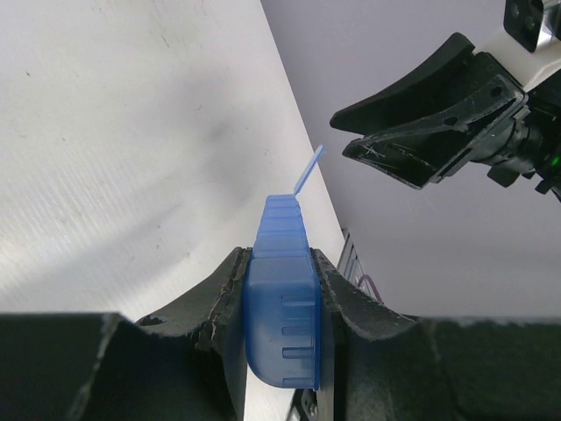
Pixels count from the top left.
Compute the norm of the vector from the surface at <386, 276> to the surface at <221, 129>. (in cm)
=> 54.8 centimetres
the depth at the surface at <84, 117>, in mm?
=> 238 millimetres
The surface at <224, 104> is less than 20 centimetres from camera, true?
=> nope
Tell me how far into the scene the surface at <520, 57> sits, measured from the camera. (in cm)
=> 24.8 centimetres
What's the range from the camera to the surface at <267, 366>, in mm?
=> 103 millimetres
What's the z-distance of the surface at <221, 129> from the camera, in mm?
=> 386 millimetres
